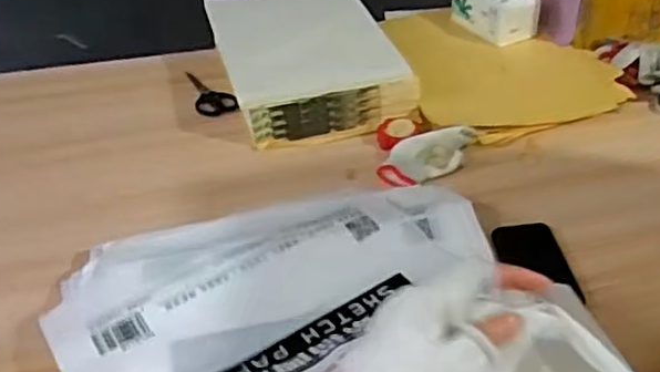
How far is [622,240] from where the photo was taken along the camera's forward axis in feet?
2.913

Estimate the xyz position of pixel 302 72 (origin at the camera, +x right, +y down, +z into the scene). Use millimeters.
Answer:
(-39, -169, 1101)

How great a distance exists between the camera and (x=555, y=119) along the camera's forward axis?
107.4 cm

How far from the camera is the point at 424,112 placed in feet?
3.738

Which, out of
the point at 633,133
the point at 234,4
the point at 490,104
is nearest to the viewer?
the point at 633,133

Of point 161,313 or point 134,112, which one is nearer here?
point 161,313

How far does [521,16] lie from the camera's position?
1.238 meters

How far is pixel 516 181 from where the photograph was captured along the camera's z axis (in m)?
1.009

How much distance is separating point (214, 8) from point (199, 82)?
15.7 centimetres

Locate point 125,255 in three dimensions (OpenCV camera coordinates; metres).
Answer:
(-0.233, 0.081, 0.866)

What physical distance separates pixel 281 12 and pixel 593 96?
525 millimetres

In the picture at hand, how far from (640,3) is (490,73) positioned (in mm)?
291

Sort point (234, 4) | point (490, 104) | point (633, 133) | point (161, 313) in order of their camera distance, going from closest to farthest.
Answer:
point (161, 313)
point (633, 133)
point (490, 104)
point (234, 4)

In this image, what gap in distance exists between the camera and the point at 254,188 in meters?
1.056

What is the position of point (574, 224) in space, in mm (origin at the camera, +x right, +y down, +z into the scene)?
(321, 50, 921)

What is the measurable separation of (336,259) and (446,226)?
0.444 ft

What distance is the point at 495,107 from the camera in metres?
1.127

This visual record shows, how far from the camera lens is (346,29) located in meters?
1.176

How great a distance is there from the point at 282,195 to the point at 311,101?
0.144 m

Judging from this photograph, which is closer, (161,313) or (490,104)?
(161,313)

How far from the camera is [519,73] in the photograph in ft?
3.835

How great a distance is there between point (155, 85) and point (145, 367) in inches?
22.81

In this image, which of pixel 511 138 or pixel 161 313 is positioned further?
pixel 511 138
